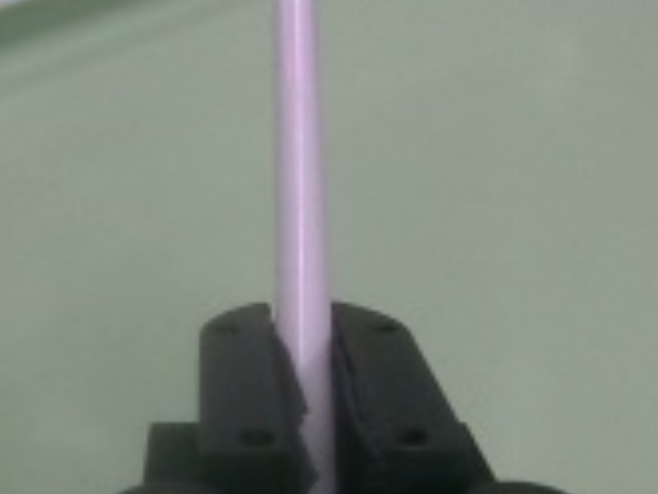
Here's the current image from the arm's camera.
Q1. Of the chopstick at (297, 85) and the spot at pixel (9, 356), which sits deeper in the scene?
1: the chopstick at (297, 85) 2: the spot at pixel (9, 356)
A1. 2

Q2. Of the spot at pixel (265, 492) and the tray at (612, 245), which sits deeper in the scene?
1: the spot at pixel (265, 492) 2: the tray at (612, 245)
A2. 2

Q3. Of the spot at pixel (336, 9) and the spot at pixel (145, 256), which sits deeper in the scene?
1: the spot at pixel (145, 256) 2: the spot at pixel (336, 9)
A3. 2

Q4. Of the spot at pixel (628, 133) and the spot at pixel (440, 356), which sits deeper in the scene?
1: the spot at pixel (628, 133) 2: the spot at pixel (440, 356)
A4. 1

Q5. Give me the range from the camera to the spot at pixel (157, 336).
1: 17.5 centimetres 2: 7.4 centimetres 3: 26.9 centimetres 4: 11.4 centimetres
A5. 1

